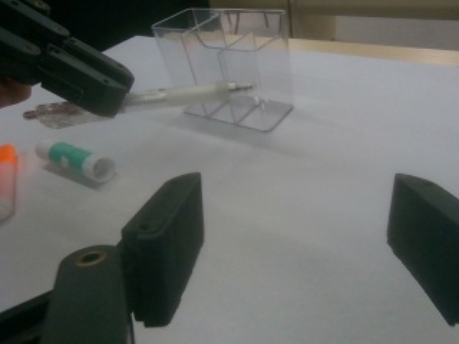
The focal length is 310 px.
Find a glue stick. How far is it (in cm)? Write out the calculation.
Pixel: (68, 156)
Endpoints: (71, 169), (79, 148)
Apparent size = √((79 − 71)² + (169 − 148)²) = 22 px
True size ≈ 2.2 cm
Distance = focal length × true size ÷ apparent size = 310 × 2.2 ÷ 22 = 31.0 cm
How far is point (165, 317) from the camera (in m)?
0.071
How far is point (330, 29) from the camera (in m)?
2.210
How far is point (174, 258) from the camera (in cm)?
7.3
